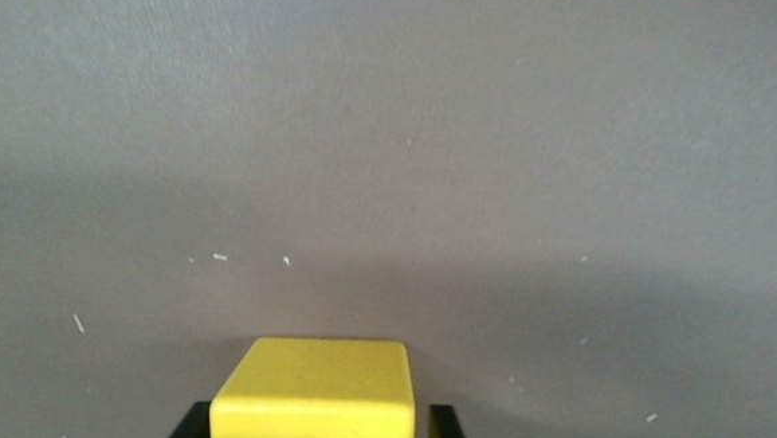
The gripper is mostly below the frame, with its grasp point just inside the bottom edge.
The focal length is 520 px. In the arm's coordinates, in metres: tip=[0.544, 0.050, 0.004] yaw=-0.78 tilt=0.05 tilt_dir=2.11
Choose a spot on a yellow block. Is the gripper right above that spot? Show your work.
Yellow block: pixel (314, 433)
Spot straight below the gripper: (327, 430)
Error right in the picture ≈ 0.002 m
Error up in the picture ≈ 0.018 m
Picture right, in the arm's axes = (cos(yaw), sin(yaw)) = (cos(-0.78), sin(-0.78)) = (0.711, -0.703)
Picture up, in the arm's axes = (-sin(yaw), cos(yaw)) = (0.703, 0.711)
Move = error right × picture right + error up × picture up = 0.002 × (0.711, -0.703) + 0.018 × (0.703, 0.711) = (0.014, 0.011) m
New position = tip + move = (0.544, 0.050) + (0.014, 0.011) = (0.558, 0.061) m
Length of the move = √(0.014² + 0.011²) = 0.018 m
Lined up (within 0.02 m)? 0.018 < 0.02, so yes
